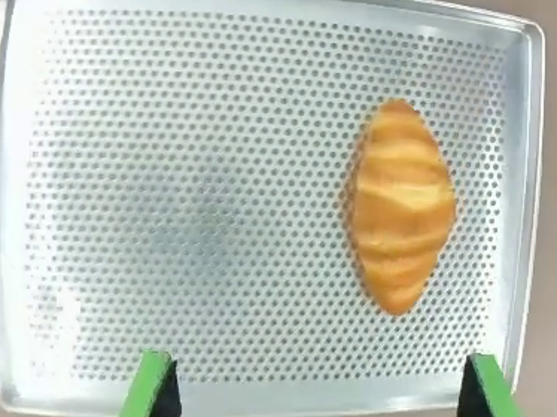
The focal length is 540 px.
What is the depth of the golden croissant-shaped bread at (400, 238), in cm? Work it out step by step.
True size ≈ 14.1 cm
Edges: (397, 313), (408, 105)
Size in pixels = √((408 - 397)² + (313 - 105)²) = 208 px
Distance from the camera = focal length · true size / size in pixels = 540 · 14.1 / 208 = 36.6 cm
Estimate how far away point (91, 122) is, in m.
0.34
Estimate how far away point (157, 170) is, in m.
0.35
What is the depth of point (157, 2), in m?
0.34
